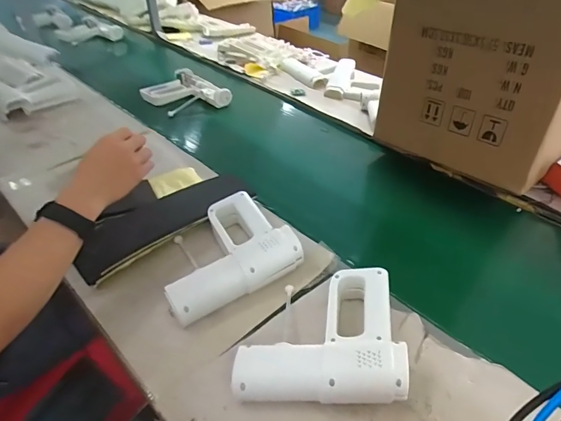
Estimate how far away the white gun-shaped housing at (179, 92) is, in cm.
117.7
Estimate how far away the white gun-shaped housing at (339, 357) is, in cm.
51.2
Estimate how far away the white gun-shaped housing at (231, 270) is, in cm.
62.1
